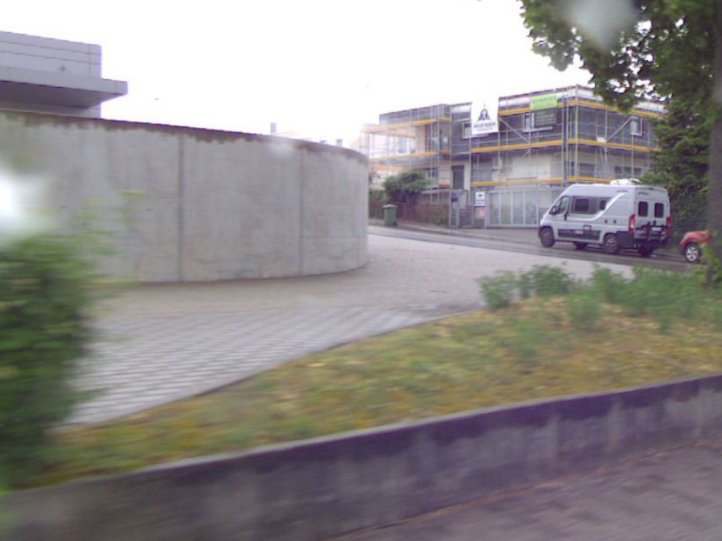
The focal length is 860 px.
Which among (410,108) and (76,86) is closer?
(76,86)

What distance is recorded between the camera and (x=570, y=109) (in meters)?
47.0

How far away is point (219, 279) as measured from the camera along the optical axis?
13885 mm

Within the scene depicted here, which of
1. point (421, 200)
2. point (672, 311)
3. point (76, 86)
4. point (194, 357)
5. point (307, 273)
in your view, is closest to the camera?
point (194, 357)

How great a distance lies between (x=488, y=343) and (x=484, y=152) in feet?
157

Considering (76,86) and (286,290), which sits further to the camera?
(76,86)

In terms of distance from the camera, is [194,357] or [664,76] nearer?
[194,357]

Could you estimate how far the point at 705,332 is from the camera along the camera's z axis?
6997mm

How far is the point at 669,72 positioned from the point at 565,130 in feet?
114

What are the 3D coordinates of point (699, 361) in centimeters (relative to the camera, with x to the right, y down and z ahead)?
(245, 63, 609)

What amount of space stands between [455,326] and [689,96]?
30.7 feet

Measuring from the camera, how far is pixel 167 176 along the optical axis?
14.1 metres

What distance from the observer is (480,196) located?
153 feet

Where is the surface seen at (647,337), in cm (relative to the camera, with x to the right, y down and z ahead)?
(223, 50, 657)

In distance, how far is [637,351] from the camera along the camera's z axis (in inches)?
239

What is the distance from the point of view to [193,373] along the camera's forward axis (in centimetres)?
588

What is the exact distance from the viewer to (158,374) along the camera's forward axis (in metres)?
5.74

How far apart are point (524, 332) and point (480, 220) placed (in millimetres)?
41509

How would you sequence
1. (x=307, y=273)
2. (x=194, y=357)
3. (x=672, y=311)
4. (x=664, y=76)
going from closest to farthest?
(x=194, y=357) → (x=672, y=311) → (x=664, y=76) → (x=307, y=273)

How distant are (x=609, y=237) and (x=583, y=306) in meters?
24.7

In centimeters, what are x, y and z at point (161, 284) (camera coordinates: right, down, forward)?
(-288, 20, 1290)

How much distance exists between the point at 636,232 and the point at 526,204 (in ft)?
64.3

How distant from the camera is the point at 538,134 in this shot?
4900 cm
